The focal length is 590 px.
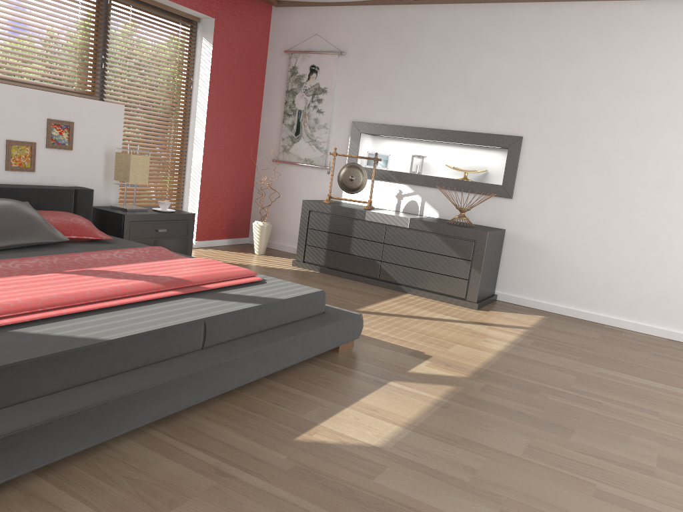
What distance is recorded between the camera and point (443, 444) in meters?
2.21

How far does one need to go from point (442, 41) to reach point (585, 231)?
2013 millimetres

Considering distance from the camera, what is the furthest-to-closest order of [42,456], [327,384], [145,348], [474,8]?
[474,8], [327,384], [145,348], [42,456]

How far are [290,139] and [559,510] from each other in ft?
15.4

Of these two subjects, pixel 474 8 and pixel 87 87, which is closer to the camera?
pixel 87 87

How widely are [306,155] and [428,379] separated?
3.47m

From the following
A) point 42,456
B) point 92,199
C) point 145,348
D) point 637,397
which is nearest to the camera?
point 42,456

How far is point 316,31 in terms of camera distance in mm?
5726

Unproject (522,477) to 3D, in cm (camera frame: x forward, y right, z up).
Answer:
(204, 62, -76)

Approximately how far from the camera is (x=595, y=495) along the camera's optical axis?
198 centimetres

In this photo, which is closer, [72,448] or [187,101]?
[72,448]

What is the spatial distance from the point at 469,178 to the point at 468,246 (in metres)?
1.02

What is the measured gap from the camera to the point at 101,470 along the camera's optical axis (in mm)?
1759

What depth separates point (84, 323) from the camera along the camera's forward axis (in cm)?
210

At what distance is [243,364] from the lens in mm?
2353

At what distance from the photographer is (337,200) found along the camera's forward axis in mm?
5747

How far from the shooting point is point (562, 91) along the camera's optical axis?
4.64m

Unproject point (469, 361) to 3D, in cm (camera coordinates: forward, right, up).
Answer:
(326, 70, -58)

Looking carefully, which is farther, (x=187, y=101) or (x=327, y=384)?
(x=187, y=101)

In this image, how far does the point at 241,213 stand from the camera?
6.15 meters

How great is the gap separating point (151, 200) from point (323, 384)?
3318 millimetres

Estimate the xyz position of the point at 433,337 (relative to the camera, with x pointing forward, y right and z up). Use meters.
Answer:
(3.64, 0.57, -0.50)

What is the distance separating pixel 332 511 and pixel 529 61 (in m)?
4.12
